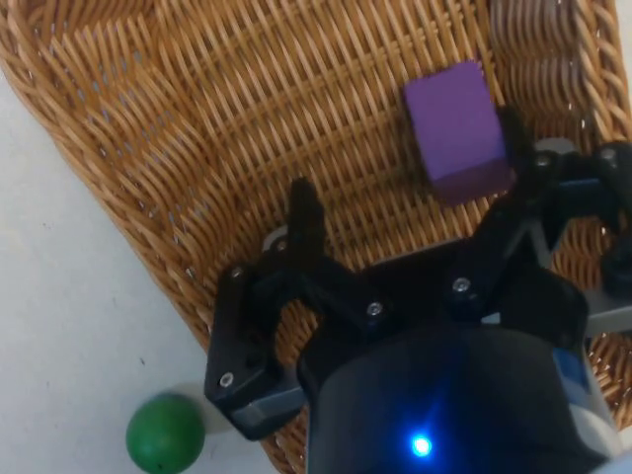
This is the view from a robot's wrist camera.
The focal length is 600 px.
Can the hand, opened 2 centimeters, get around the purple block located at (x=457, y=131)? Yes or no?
no

